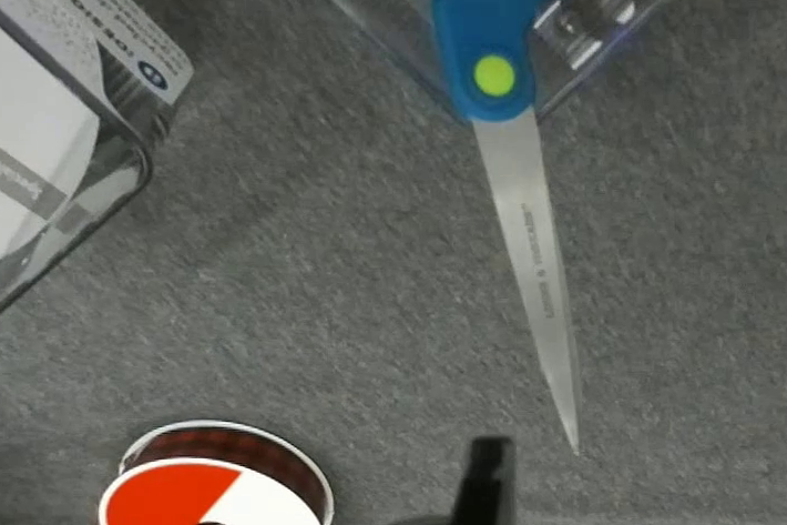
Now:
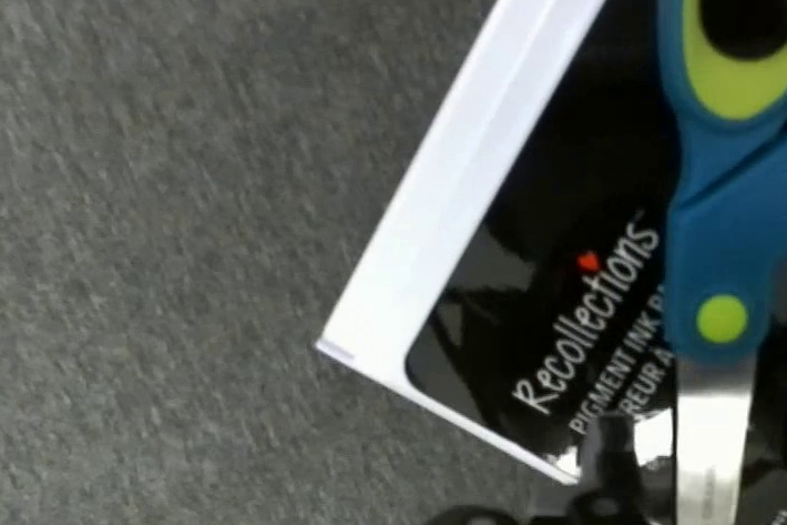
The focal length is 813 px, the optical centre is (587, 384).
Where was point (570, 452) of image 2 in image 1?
out of view
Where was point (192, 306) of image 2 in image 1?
out of view
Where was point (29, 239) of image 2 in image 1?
out of view
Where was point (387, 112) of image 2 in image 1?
out of view
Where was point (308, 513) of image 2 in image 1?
out of view
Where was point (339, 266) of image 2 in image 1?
out of view
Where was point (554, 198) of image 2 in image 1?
out of view
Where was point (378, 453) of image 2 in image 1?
out of view
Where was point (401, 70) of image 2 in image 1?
out of view
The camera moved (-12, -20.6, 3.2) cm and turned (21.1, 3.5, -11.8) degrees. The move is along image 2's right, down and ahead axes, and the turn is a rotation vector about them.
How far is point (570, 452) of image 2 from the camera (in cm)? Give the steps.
Same point in image 1: out of view, so can't triangulate
Estimated depth: about 18.9 cm
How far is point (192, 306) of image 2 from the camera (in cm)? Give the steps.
Same point in image 1: out of view, so can't triangulate
Estimated depth: about 18.5 cm
